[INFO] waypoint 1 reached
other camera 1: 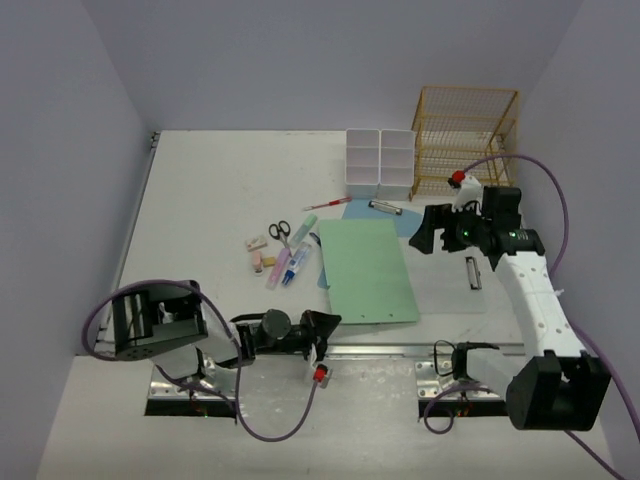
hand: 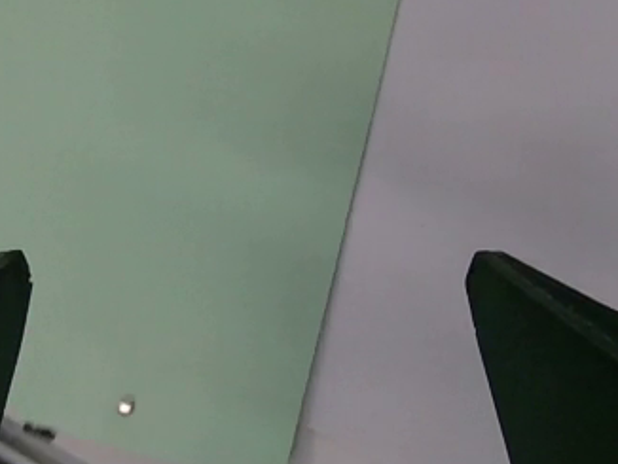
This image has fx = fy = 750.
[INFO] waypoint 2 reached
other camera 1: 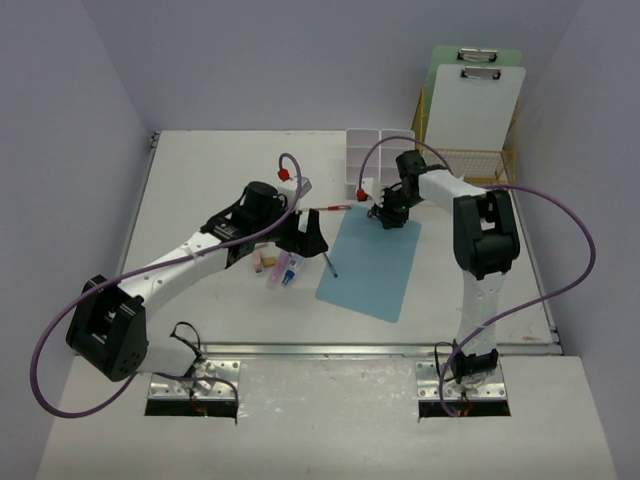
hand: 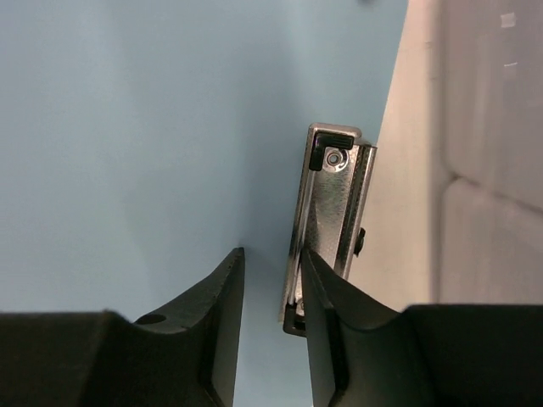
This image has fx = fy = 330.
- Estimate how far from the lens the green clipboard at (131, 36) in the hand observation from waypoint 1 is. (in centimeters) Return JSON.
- {"value_cm": 31.7}
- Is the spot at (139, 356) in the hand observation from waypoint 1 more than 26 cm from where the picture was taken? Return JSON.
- {"value": true}
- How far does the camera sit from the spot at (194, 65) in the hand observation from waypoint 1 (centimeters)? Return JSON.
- {"value_cm": 31.1}
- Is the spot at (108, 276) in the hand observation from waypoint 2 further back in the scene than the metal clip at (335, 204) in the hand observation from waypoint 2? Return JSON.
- {"value": true}
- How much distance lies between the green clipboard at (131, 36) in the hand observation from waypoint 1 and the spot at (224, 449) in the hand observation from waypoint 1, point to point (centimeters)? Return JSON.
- {"value_cm": 18.7}
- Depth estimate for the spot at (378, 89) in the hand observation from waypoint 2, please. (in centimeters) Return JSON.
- {"value_cm": 13.4}
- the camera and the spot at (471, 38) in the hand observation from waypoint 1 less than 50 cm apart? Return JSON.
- {"value": true}
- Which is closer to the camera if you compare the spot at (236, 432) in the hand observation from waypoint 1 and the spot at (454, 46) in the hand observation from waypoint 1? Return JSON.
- {"value": "spot at (454, 46) in the hand observation from waypoint 1"}
